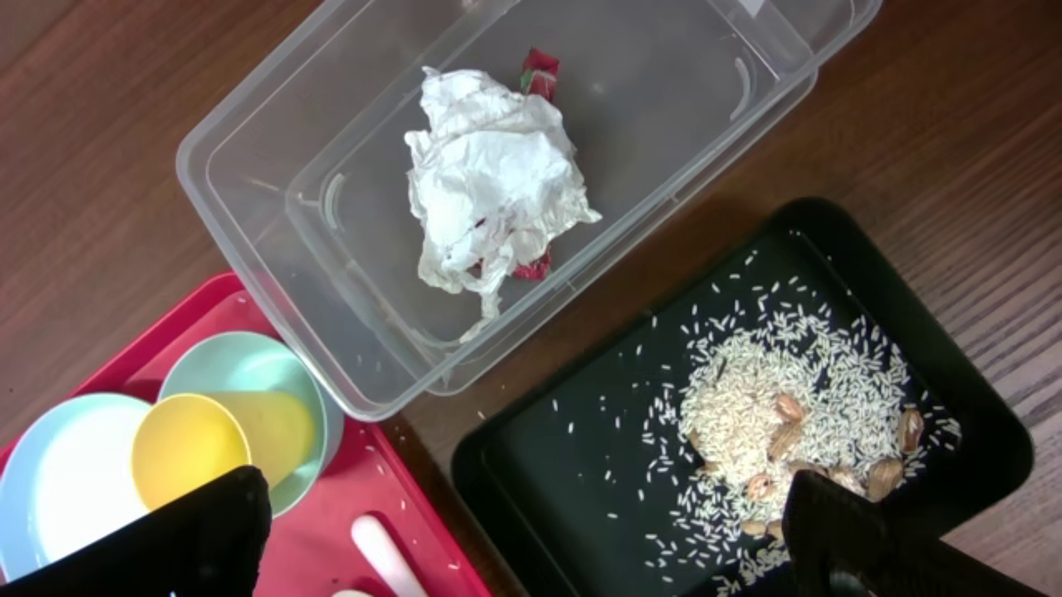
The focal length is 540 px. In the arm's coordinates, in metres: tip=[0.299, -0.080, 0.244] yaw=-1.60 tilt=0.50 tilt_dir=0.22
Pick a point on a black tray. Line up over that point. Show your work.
Black tray: pixel (540, 496)
Where the gripper would land: (580, 371)
Offset right in the image ~ -0.027 m
Offset up in the image ~ -0.082 m
Image right, in the arm's axes = (cos(yaw), sin(yaw)) = (cos(-1.60), sin(-1.60)) = (-0.029, -1.000)
Image up, in the arm's axes = (-sin(yaw), cos(yaw)) = (1.000, -0.029)
Move = offset right * image right + offset up * image up = -0.027 * (-0.029, -1.000) + (-0.082) * (1.000, -0.029) = (-0.081, 0.029) m
Goal = tip + move = (0.299, -0.080) + (-0.081, 0.029) = (0.218, -0.051) m
Distance to move = sqrt((-0.081)**2 + 0.029**2) = 0.086 m
Lined up to begin with (within 0.02 m)? 0.086 >= 0.02, so no
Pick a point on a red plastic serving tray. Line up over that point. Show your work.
Red plastic serving tray: pixel (316, 564)
Where the gripper would land: (580, 371)
Offset right in the image ~ -0.183 m
Offset up in the image ~ -0.137 m
Image right, in the arm's axes = (cos(yaw), sin(yaw)) = (cos(-1.60), sin(-1.60)) = (-0.029, -1.000)
Image up, in the arm's axes = (-sin(yaw), cos(yaw)) = (1.000, -0.029)
Move = offset right * image right + offset up * image up = -0.183 * (-0.029, -1.000) + (-0.137) * (1.000, -0.029) = (-0.132, 0.187) m
Goal = tip + move = (0.299, -0.080) + (-0.132, 0.187) = (0.167, 0.107) m
Distance to move = sqrt((-0.132)**2 + 0.187**2) = 0.229 m
Lined up to begin with (within 0.02 m)? 0.229 >= 0.02, so no
